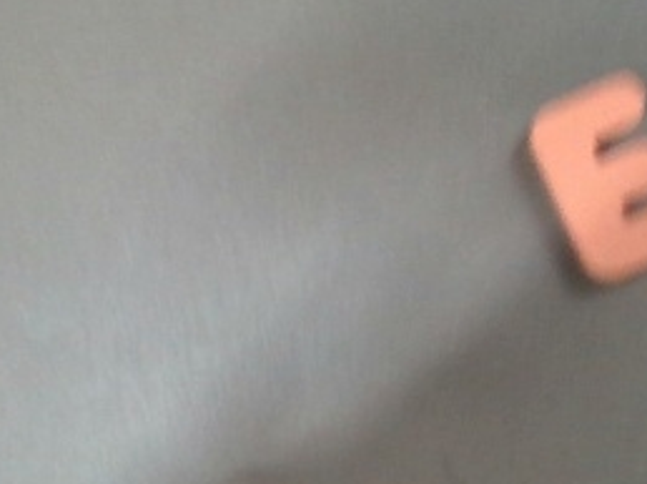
Question: From the camera, how far is the point at [189, 480] (centimetres)? Answer in JSON.
Answer: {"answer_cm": 18.7}

Question: Let me know whether the point at [608, 472] is farther from the camera than 9 cm. Answer in JSON.
Answer: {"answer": true}

Question: I want to know how far the point at [392, 146] is from the camera. I need it in centimetres. Answer in JSON.
Answer: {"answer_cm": 18.2}

Question: How much distance lies between the point at [608, 472] and the point at [598, 445], point to point (centimetres)? Answer in JSON.
Answer: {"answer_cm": 0.5}

